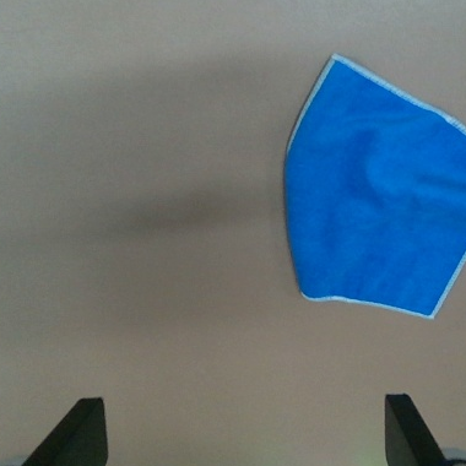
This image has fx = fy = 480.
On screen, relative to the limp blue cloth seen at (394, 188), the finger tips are lower.
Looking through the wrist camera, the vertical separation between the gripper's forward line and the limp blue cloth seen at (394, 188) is 0.066m up.
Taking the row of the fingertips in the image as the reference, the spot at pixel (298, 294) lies above it.
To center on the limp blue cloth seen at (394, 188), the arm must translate right.
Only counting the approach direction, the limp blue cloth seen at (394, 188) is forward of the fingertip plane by 0.293m.
